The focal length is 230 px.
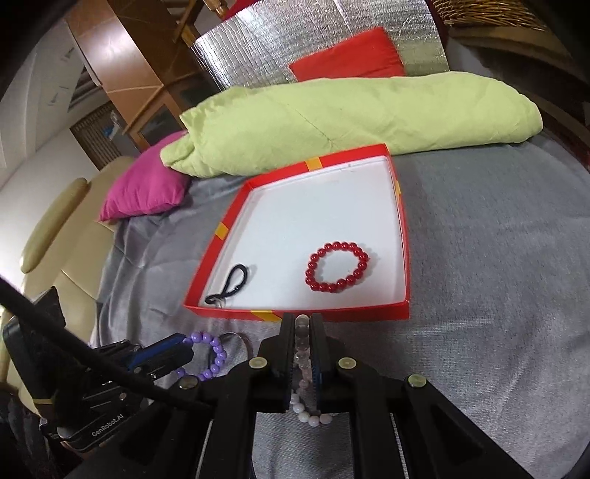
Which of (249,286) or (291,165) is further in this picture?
(291,165)

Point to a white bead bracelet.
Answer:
(312,418)

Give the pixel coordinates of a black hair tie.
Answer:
(231,285)

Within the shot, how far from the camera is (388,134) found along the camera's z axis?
300 millimetres

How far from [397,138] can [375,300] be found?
268 millimetres

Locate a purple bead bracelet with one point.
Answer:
(214, 355)

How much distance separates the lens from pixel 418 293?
0.178 m

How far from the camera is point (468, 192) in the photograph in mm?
217

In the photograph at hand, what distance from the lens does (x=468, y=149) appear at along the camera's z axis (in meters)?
0.261

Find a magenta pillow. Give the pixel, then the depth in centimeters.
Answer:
[146,189], 55.9 centimeters

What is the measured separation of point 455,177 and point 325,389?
309mm

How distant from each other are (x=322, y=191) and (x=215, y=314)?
9.02 inches

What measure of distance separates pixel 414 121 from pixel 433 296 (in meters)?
0.269

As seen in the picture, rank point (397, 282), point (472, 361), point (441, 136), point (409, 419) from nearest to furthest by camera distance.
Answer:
point (409, 419)
point (472, 361)
point (397, 282)
point (441, 136)

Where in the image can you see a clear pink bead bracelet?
(301,346)

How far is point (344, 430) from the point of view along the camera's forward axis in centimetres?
13.5

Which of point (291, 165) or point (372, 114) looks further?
point (291, 165)

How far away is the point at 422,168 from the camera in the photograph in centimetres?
27.6

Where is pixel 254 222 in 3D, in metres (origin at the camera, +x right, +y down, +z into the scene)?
(-0.071, -0.060, 0.358)

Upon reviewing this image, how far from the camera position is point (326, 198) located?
1.021ft

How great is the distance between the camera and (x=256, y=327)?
23.3cm

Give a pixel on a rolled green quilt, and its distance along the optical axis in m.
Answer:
(350, 122), 0.313 m

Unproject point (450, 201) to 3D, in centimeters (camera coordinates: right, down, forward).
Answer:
(18.2, -7.0, 22.2)
